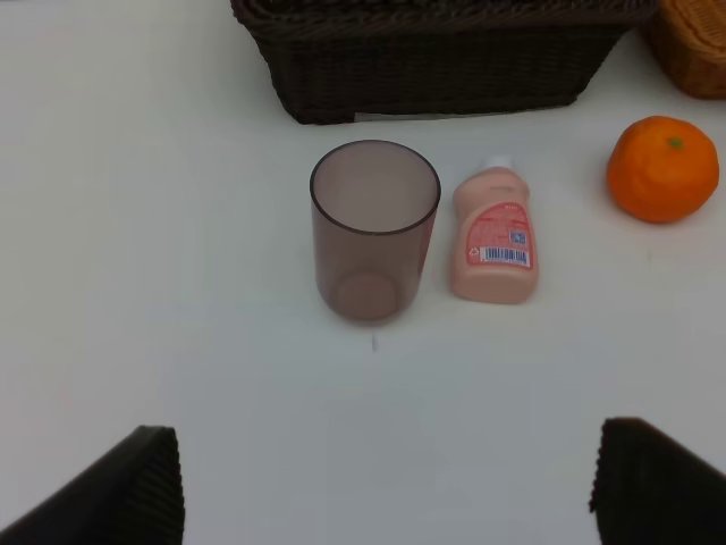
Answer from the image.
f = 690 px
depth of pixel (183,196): 47.7 cm
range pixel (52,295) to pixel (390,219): 21.5 cm
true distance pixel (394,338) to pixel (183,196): 18.1 cm
